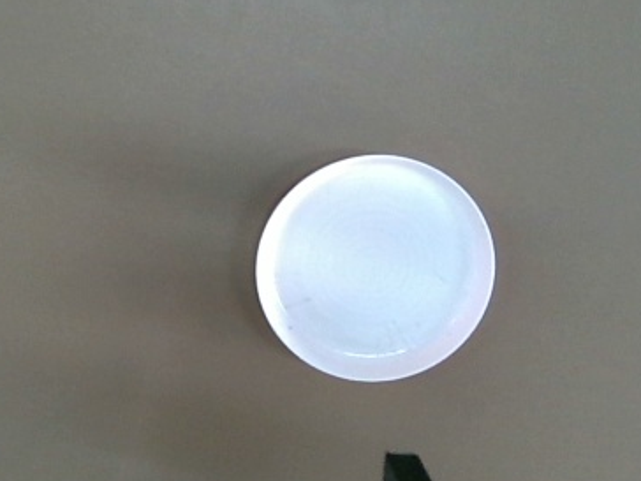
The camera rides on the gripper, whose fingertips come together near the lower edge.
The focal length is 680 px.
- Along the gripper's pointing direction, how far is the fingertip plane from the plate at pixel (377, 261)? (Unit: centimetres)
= 37.7
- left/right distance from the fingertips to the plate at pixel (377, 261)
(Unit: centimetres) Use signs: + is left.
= -12.7
